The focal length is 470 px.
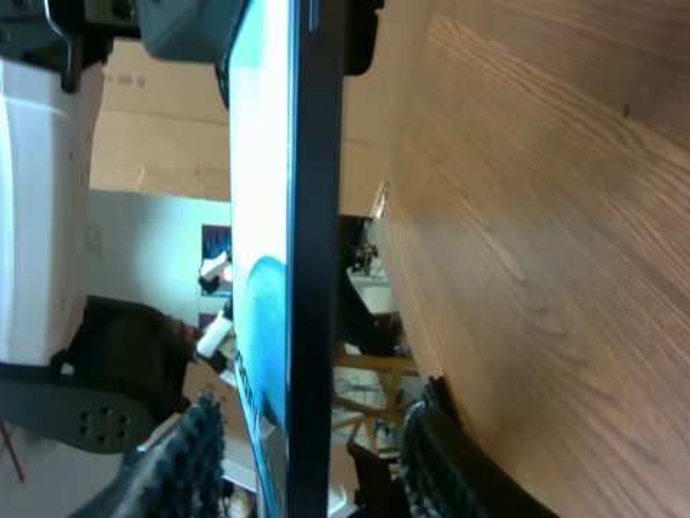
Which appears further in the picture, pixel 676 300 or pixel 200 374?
pixel 200 374

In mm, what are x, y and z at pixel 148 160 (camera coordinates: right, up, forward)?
(-339, 170, 791)

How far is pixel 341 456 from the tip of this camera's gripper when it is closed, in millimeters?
365

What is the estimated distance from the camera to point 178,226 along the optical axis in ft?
11.563

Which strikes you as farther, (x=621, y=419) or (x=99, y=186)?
(x=99, y=186)

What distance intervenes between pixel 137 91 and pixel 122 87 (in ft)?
0.073

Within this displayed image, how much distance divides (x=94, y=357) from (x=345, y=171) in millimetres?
640

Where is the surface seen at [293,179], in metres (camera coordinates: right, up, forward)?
(-0.007, 0.011, 0.063)

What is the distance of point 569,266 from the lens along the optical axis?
385mm

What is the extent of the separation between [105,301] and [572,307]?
361 millimetres

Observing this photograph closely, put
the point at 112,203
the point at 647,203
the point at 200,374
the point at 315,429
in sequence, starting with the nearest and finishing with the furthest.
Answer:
the point at 315,429
the point at 647,203
the point at 200,374
the point at 112,203

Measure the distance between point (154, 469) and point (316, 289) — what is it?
34mm

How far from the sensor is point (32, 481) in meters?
3.986

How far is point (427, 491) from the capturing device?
8.6 cm

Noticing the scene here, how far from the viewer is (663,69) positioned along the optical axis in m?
0.312

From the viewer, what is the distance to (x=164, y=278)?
366.6 centimetres

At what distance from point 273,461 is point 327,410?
23 millimetres

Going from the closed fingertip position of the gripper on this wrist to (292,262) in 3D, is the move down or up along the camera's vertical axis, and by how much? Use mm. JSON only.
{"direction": "up", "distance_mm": 34}

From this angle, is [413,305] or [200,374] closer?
[200,374]

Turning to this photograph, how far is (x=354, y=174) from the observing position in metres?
0.876

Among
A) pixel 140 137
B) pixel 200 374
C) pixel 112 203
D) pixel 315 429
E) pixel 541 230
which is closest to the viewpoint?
pixel 315 429

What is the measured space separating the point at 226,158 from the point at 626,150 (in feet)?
2.085

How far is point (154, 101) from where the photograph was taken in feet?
2.454

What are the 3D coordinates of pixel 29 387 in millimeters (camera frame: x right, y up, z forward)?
(-190, -77, 272)

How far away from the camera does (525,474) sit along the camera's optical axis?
0.416 meters

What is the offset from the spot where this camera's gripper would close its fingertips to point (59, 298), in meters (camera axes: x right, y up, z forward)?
(-0.164, 0.011, 0.173)

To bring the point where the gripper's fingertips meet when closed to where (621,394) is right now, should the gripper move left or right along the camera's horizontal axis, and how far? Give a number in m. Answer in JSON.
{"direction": "right", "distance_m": 0.193}
